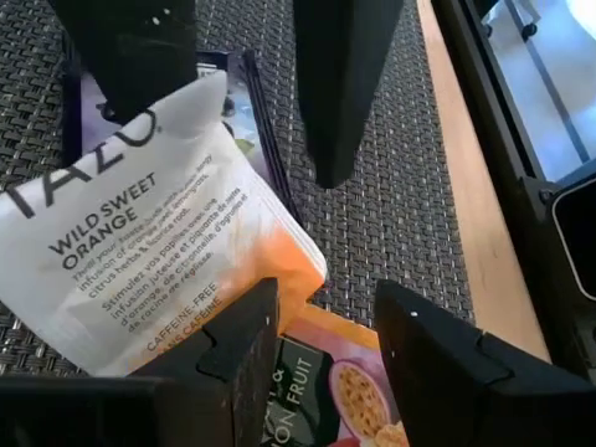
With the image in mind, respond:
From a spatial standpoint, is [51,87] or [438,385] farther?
[51,87]

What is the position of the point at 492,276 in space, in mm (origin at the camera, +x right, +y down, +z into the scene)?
(63, 17, 133)

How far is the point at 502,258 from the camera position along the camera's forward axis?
139 mm

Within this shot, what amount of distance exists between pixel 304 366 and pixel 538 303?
9.0 centimetres

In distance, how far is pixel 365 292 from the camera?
11.0cm

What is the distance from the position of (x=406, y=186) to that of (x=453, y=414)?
0.083m

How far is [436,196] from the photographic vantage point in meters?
0.139

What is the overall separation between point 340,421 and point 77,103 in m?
0.103

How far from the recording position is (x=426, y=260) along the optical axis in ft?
0.409

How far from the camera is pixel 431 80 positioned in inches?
6.60

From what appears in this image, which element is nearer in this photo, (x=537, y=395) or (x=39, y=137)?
(x=537, y=395)

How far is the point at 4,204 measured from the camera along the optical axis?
0.065 meters

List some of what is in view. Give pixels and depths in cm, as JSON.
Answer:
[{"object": "white-and-orange tea sachet", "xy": [127, 236], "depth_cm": 7.7}]

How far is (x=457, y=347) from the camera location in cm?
6.9

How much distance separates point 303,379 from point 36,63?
0.348 ft

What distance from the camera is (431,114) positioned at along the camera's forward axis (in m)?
0.157

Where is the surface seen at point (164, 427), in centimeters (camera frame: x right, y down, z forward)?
(-1.3, 2.1, 3.9)

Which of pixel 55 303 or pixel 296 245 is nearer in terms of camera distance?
pixel 55 303
